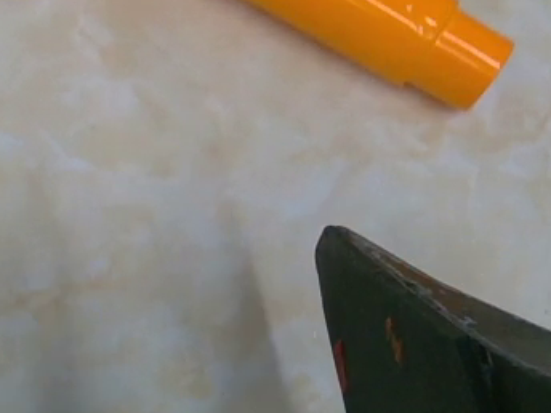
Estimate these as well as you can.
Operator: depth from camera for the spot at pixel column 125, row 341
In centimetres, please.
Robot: Approximately 18.6 centimetres.
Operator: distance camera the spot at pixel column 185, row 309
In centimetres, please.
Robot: Roughly 19.3 centimetres from the viewpoint.
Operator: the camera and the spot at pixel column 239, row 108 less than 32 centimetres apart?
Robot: Yes
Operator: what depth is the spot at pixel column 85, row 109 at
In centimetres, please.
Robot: Somewhere near 21.1 centimetres.
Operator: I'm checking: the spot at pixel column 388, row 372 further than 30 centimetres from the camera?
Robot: No
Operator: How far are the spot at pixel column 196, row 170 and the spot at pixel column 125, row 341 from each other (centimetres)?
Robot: About 5.5 centimetres, straight-line.
